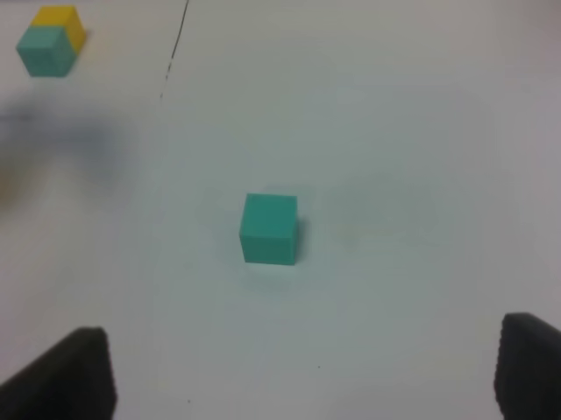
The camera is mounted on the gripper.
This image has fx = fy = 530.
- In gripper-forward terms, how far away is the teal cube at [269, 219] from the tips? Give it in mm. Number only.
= 248
